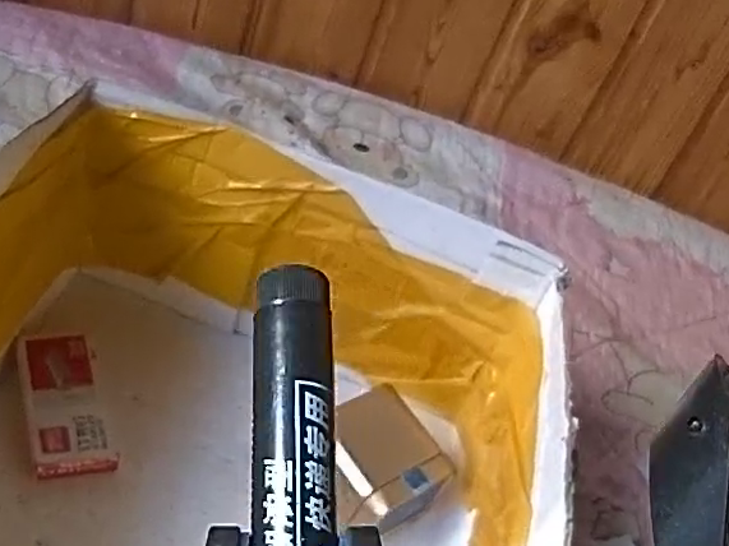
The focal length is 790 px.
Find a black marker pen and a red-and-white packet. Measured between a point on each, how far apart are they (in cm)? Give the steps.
Black marker pen: pixel (290, 472), depth: about 12.1 cm
Red-and-white packet: pixel (68, 410), depth: about 31.9 cm
Gap across the image: about 9.2 cm
Depth gap = 31.9 - 12.1 = 19.8 cm
Distance = sqrt(gap across the image^2 + depth gap^2) = sqrt(9.2^2 + 19.8^2) = 21.8 cm
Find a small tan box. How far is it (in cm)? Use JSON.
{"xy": [393, 472], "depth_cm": 30.7}
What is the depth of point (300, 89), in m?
0.536
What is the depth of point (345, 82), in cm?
56.0
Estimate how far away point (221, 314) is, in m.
0.376
